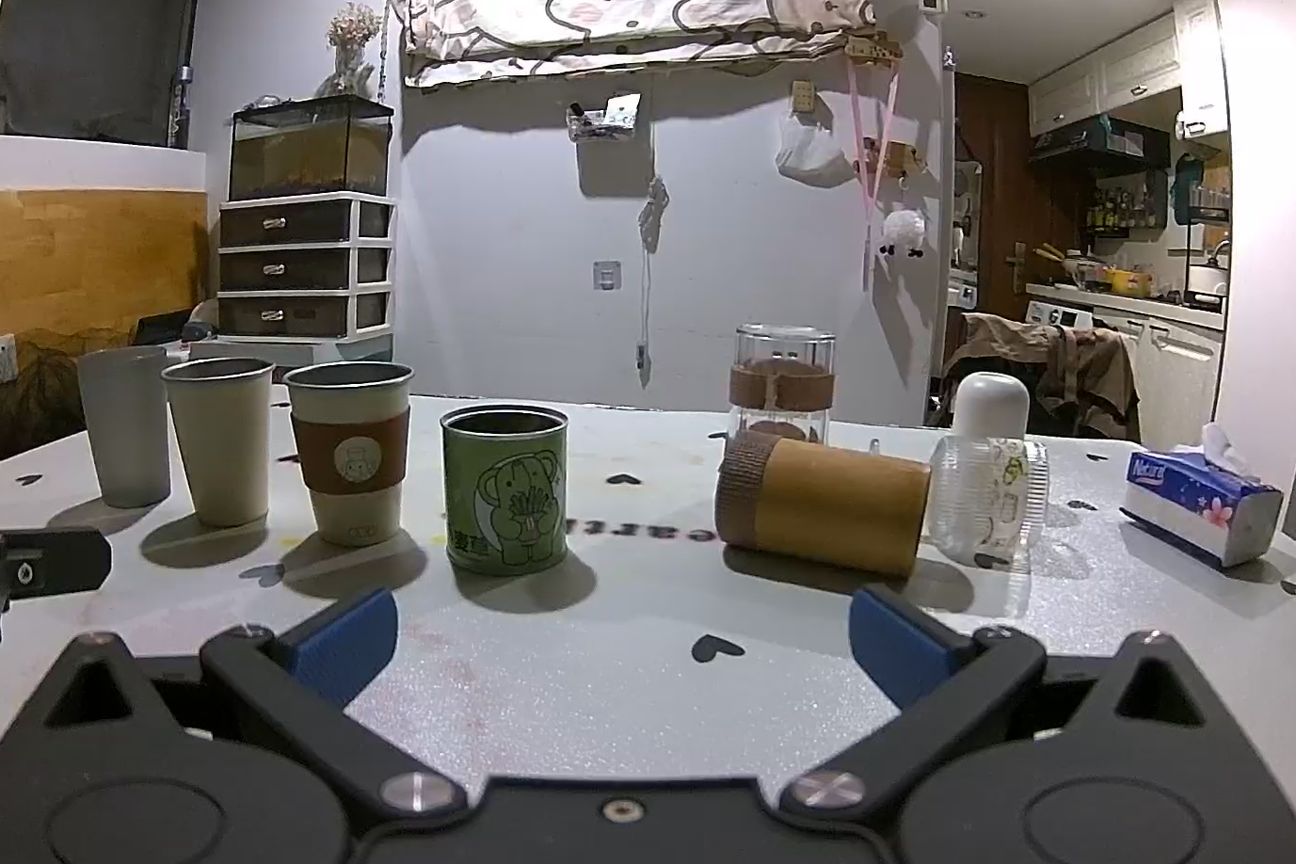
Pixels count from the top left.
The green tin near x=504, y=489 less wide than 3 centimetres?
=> Nope
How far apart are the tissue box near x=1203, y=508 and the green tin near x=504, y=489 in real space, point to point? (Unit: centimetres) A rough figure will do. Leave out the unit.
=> 47
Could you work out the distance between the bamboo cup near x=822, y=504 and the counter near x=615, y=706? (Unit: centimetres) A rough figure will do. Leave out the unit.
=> 17
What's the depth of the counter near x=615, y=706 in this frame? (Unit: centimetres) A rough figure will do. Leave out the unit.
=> 27
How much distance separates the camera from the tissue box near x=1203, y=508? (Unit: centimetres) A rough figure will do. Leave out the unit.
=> 37
